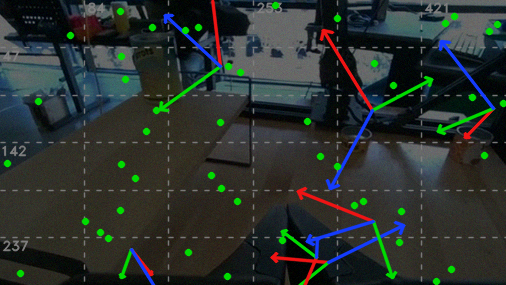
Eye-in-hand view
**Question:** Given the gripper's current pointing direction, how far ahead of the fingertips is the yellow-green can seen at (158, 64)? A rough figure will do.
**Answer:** The yellow-green can seen at (158, 64): 15 inches.

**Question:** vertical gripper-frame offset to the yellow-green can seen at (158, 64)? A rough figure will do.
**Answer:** You need 2 inches up.

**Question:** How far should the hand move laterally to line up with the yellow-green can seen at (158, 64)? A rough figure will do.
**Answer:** 6 inches to the left, more or less.

